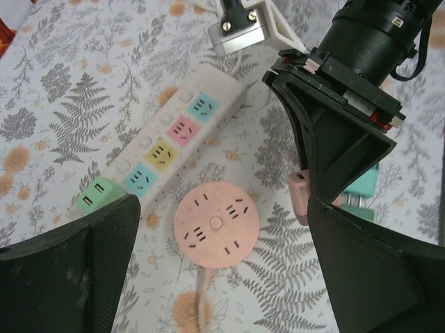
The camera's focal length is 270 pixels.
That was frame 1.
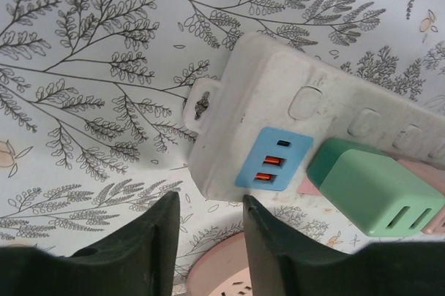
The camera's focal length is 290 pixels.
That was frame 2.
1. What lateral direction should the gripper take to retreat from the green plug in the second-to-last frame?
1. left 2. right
2
